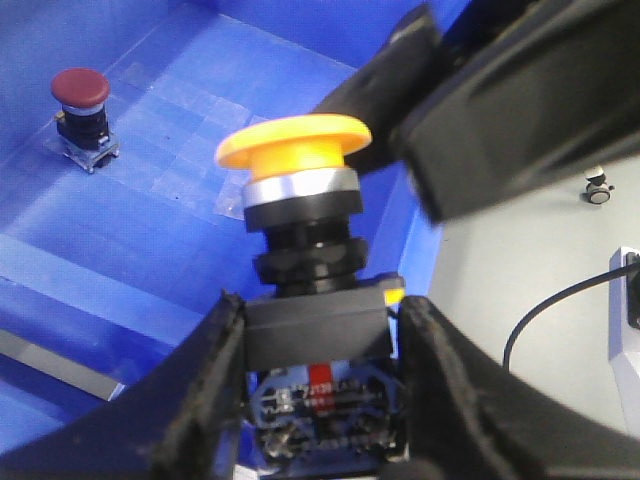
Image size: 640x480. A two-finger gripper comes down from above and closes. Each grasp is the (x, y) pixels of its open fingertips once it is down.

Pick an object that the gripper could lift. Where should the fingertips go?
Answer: [[41, 119], [128, 111]]

